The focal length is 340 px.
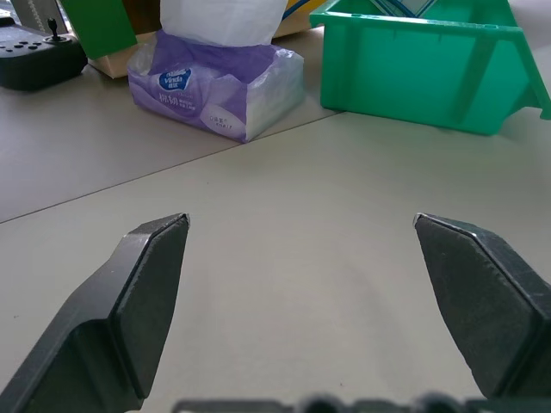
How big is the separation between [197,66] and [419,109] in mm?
173

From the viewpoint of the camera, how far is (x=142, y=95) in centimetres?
27.7

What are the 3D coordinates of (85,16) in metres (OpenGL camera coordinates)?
(-0.155, 0.156, -0.273)

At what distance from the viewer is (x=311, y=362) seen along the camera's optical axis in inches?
5.20

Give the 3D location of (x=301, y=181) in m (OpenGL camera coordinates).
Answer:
(0.017, 0.017, -0.219)

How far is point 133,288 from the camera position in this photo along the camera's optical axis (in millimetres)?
65

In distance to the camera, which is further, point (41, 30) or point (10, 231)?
point (41, 30)

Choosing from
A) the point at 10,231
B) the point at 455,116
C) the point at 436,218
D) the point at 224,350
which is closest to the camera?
the point at 436,218

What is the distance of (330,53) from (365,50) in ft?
0.09

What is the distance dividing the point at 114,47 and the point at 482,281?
33.3cm

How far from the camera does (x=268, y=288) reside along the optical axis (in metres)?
0.16

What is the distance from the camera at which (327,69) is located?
0.874 ft

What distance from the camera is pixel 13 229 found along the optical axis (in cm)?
18.9

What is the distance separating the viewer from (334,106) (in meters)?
0.28

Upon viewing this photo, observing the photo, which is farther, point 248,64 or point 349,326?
point 248,64

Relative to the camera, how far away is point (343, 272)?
6.49 inches

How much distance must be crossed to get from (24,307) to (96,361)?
123mm

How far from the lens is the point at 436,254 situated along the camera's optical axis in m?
0.09

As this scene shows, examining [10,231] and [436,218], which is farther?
[10,231]

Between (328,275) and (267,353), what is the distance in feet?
0.16

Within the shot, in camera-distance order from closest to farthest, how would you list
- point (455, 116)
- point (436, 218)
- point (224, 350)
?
point (436, 218) → point (224, 350) → point (455, 116)

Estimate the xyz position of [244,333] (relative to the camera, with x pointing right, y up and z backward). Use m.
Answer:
(-0.013, -0.053, -0.142)

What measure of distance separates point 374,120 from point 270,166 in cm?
10.5
